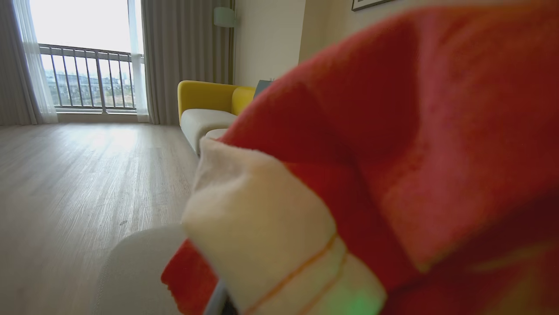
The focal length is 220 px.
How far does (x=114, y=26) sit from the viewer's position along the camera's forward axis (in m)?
2.90

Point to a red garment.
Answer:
[393, 131]

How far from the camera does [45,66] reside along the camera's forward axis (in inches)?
104.00

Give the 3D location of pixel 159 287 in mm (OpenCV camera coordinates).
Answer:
(-187, 202, 335)

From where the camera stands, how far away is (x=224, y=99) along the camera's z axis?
278.9 centimetres

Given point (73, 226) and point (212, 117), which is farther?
point (212, 117)

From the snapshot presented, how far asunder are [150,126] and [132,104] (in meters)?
0.60

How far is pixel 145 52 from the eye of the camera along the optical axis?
3.02 meters

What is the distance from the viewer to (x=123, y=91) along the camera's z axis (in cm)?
317.4

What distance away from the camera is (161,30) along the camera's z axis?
10.046 feet

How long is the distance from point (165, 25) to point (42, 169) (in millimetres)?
2541

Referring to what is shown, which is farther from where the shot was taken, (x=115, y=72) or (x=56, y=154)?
(x=115, y=72)

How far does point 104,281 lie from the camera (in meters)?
0.36

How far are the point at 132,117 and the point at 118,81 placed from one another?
0.54 meters

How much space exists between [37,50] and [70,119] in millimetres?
896

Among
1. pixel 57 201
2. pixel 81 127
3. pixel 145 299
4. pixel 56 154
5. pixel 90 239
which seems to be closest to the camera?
pixel 145 299

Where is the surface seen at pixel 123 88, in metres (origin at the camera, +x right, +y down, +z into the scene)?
(-2.290, -1.035, 3.166)

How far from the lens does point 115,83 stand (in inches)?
121.64
